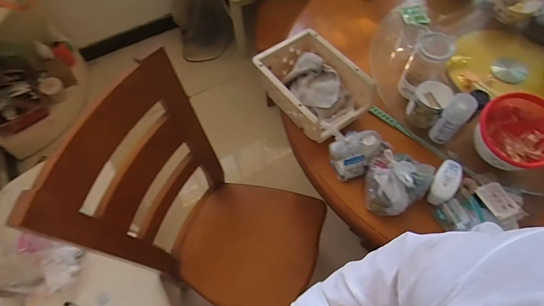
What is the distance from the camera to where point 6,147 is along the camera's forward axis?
5.604 feet

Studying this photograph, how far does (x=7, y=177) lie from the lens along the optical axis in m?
1.64

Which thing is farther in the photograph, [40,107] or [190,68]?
[190,68]

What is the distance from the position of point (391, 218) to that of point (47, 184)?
2.315 ft

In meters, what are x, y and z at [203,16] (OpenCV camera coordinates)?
(-0.431, -0.857, 2.071)

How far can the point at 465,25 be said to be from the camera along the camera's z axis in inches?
40.55

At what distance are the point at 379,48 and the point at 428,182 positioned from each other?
1.538 feet

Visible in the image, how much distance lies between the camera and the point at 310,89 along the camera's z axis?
85.5 cm

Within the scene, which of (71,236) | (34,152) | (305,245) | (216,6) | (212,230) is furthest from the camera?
(216,6)

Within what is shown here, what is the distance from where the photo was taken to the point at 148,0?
1.86 metres

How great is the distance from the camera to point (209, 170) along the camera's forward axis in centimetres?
109.1

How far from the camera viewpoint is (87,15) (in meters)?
1.80

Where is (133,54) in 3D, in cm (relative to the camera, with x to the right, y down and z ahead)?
(-89.9, -64.2, 214.3)

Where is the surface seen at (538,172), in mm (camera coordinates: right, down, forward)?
(613, 45, 759)

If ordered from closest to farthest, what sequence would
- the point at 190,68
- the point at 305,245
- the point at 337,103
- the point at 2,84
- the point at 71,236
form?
the point at 71,236, the point at 337,103, the point at 305,245, the point at 2,84, the point at 190,68

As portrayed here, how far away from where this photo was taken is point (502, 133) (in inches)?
30.06

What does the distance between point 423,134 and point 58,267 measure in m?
1.14

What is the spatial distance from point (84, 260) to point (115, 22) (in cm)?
138.8

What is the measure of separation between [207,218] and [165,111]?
45.3cm

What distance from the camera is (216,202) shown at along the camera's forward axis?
1191 mm

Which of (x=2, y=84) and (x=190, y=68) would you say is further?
(x=190, y=68)

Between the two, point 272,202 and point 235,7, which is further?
point 235,7

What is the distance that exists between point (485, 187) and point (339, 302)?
51.7 cm
